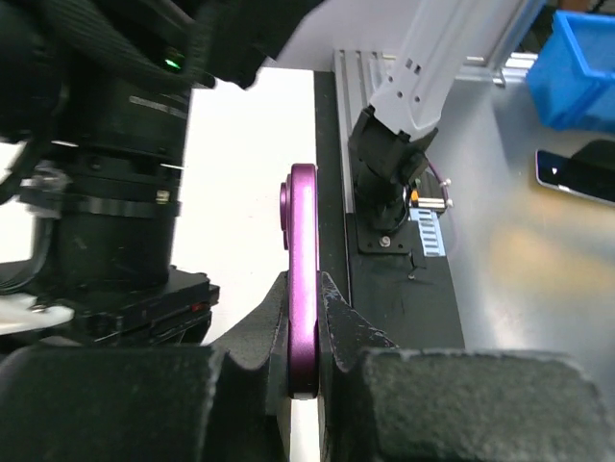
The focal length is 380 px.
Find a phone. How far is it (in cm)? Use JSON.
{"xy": [304, 260], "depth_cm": 11.1}
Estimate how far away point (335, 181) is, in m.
0.539
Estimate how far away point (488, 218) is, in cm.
53.1
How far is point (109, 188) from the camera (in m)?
0.143
